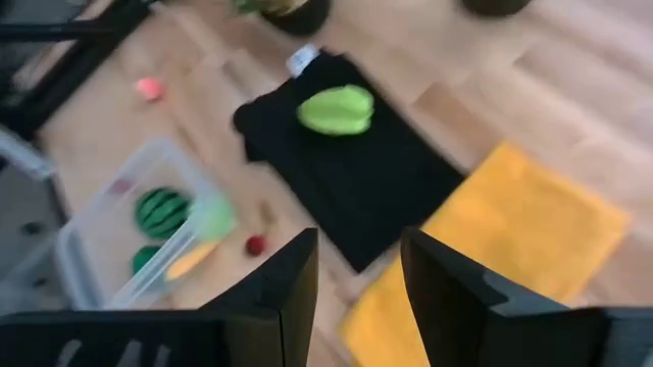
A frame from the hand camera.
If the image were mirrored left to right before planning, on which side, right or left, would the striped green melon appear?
right
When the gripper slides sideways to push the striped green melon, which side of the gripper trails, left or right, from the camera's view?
right
